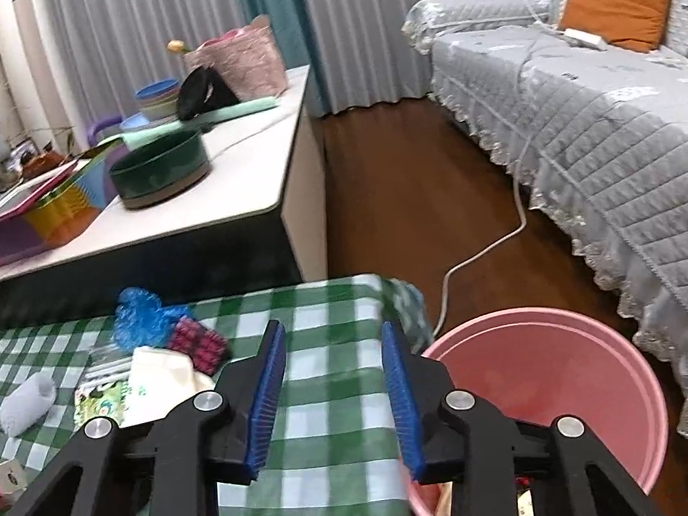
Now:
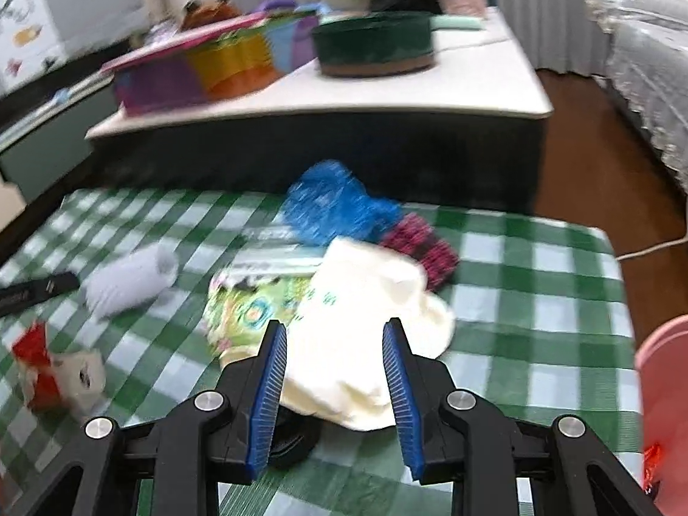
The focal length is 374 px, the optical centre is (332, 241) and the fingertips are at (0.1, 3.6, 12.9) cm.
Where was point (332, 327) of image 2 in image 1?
[147, 410]
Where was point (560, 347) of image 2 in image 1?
[310, 390]
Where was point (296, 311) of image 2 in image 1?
[125, 404]
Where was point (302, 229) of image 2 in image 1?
[124, 342]
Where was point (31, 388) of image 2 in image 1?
out of view
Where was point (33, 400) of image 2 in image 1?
out of view
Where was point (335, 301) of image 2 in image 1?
[145, 392]
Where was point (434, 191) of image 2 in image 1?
[221, 284]
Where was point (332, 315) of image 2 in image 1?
[145, 402]
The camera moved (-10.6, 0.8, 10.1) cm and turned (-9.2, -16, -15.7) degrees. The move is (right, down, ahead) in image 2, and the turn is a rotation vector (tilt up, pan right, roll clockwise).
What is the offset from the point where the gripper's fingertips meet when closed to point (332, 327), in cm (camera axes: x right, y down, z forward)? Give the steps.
In image 1: (147, 410)
Lens distortion: too large to triangulate
Depth by eye: about 22.7 cm
Right of the camera = (x - centre x) * depth / focal length = (332 - 332) * 22.7 / 374 = 0.0 cm
Down from the camera = (y - centre y) * depth / focal length = (327 - 241) * 22.7 / 374 = 5.2 cm
Offset = (right, down, depth) - fingertips = (0.0, 5.2, 22.7) - (0.1, 3.6, 12.9) = (-0.1, 1.6, 9.8) cm
Between the fingers? no
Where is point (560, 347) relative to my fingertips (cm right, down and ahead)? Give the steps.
In image 1: (310, 390)
Lens distortion: too large to triangulate
Depth by eye: about 20.0 cm
Right of the camera: about 14.5 cm
Down from the camera: about 6.8 cm
Offset = (right, down, depth) - fingertips = (14.5, 6.8, 20.0) - (0.1, 3.6, 12.9) = (14.4, 3.2, 7.1) cm
Between the fingers? no
